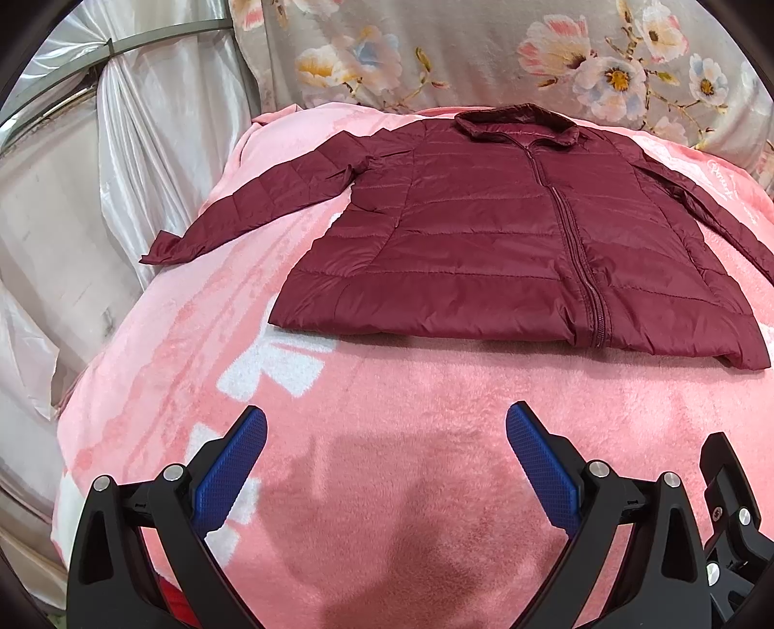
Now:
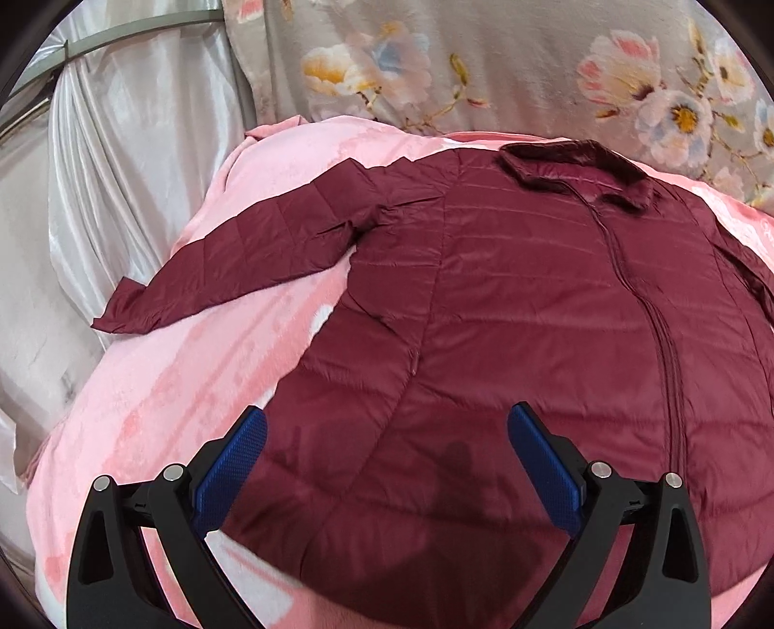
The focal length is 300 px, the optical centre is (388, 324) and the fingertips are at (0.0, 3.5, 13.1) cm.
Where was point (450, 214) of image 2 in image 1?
[417, 159]
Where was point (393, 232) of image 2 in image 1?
[379, 172]
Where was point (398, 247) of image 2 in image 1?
[383, 178]
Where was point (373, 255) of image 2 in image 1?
[367, 183]
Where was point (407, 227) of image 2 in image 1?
[388, 168]
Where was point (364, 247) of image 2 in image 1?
[360, 181]
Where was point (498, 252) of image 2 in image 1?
[450, 175]
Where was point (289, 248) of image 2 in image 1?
[305, 190]
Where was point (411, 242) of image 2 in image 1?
[391, 175]
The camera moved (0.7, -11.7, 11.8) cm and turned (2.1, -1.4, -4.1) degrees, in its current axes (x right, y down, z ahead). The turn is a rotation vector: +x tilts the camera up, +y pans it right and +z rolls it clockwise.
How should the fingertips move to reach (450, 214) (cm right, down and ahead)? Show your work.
In image 1: (417, 159)
Lens distortion: too large to triangulate
Depth by eye ≈ 30.6 cm
Right of the camera ≈ 6.7 cm
Down from the camera ≈ -11.9 cm
Offset = (right, down, depth) - fingertips = (6.7, -11.9, 30.6) - (0.0, 3.5, 13.1) = (6.7, -15.4, 17.5) cm
Between the fingers? no
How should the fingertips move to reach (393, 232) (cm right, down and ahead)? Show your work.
In image 1: (379, 172)
Lens distortion: too large to triangulate
Depth by eye ≈ 29.3 cm
Right of the camera ≈ 0.5 cm
Down from the camera ≈ -9.2 cm
Offset = (right, down, depth) - fingertips = (0.5, -9.2, 29.3) - (0.0, 3.5, 13.1) = (0.5, -12.7, 16.2) cm
Between the fingers? no
